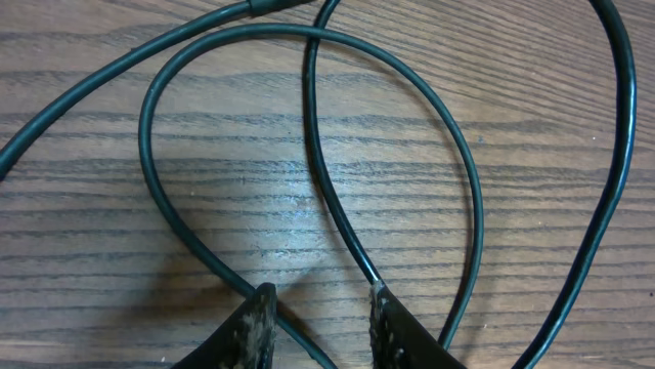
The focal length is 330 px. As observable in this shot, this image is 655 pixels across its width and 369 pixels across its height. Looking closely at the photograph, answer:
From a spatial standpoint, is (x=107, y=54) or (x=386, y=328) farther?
(x=107, y=54)

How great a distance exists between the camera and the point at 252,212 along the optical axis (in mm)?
129

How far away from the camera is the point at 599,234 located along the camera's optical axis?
0.116m

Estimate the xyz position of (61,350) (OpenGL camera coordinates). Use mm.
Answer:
(-87, -54, -107)

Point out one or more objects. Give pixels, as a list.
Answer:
- thin black flexible cables (143, 113)

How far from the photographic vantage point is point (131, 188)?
4.65 inches

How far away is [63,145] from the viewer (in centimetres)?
11.4

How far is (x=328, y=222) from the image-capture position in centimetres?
13.7

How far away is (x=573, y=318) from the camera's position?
6.59 inches

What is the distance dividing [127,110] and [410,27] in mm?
130

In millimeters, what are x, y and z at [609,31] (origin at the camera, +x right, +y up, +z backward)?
(98, 53, -115)

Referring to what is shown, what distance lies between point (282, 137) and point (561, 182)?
0.149 m

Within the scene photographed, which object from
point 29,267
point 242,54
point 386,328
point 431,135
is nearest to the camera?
point 386,328

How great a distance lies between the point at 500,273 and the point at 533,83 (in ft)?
0.338

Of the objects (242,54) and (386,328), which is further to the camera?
(242,54)

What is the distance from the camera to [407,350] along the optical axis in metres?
0.060

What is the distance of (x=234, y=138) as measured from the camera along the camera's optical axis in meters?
0.131

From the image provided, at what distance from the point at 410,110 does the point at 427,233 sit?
57mm
